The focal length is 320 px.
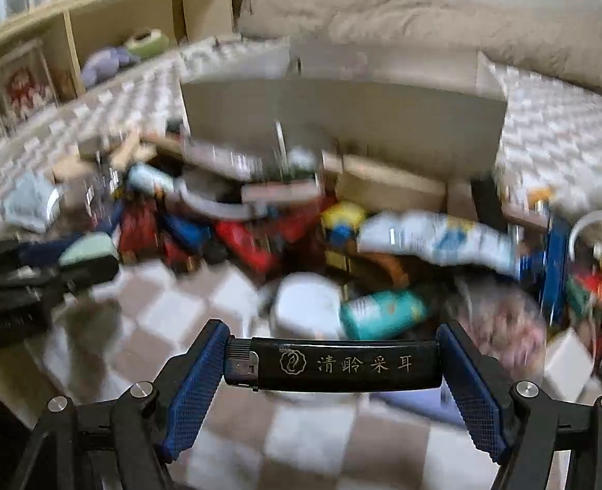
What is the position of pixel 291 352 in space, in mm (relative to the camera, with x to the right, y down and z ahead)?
(-4, 37, 106)

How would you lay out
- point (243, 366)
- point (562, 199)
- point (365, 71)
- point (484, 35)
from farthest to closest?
point (484, 35), point (365, 71), point (562, 199), point (243, 366)

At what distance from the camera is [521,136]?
1.265 feet

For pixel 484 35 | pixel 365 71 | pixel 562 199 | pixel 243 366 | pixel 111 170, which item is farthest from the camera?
pixel 484 35

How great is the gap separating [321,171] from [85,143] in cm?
30.8

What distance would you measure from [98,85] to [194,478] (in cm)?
93.1

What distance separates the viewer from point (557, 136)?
388mm

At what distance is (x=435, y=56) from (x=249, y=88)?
0.294 m

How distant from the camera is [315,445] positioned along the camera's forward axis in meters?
0.135

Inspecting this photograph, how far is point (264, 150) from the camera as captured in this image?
289mm

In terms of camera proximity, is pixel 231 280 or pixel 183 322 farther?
pixel 231 280

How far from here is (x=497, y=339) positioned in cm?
13.4

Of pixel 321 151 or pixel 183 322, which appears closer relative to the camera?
pixel 183 322

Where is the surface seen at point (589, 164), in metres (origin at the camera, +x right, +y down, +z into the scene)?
(0.424, -0.120, 0.320)

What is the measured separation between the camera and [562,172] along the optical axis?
30.6 centimetres

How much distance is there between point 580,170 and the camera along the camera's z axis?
1.012 ft

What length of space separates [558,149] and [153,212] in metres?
0.547

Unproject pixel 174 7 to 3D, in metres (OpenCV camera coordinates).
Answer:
(-0.548, -0.950, 0.968)

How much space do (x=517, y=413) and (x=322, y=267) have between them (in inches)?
6.27

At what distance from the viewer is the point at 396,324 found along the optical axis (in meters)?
0.155

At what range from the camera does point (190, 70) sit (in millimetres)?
729

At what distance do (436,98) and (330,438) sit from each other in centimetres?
22.7

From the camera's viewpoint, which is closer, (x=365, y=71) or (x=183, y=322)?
(x=183, y=322)
